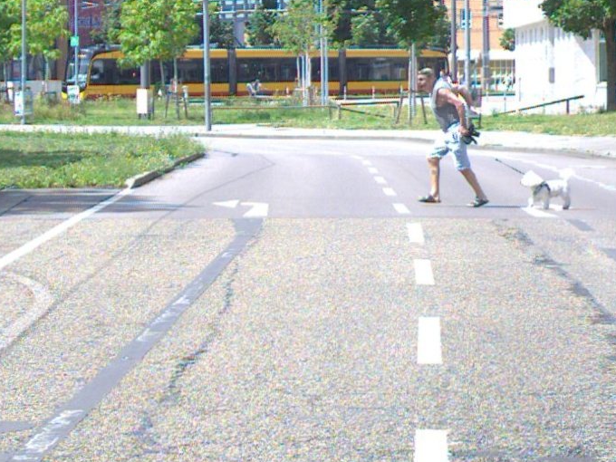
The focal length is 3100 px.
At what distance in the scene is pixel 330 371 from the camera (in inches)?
642

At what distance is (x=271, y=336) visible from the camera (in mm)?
18407

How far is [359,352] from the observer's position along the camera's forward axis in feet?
57.1

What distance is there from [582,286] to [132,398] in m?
8.59

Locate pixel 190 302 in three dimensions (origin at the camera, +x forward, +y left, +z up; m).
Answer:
(21.34, 0.80, -0.48)

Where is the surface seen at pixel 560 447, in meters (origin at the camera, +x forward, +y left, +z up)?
(13.03, -1.06, -0.90)

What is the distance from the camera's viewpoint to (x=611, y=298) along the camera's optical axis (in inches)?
853

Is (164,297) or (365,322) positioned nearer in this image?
(365,322)

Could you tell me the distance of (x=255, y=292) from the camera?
22344mm

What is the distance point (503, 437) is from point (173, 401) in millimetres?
2176

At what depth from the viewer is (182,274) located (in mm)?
24572

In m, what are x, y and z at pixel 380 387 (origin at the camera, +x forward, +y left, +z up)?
(15.49, -0.36, -0.77)

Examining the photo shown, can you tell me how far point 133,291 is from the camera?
22.4 meters

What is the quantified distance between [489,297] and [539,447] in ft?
28.2

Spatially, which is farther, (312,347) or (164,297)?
(164,297)

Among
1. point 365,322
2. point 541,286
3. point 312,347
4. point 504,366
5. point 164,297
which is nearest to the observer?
point 504,366

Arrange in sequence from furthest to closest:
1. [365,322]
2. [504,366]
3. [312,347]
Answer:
[365,322]
[312,347]
[504,366]

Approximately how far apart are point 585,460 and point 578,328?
21.6 feet

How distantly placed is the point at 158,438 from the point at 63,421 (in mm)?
898

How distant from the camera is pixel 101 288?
74.2 feet

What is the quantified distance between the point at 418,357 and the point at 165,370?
153 centimetres

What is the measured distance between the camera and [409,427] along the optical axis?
13782 mm
